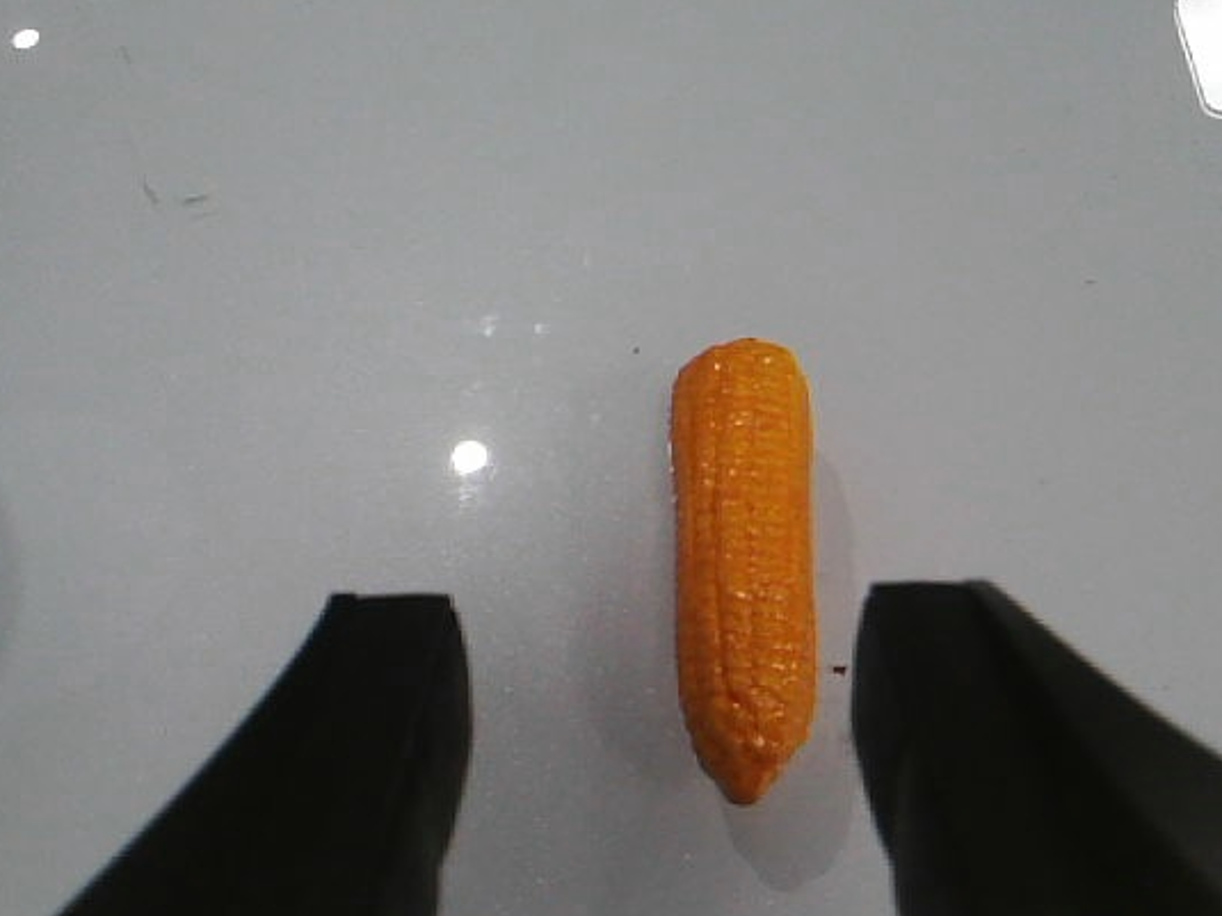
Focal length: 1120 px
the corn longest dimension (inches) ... 5.2
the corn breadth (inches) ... 1.5
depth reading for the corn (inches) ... 13.1
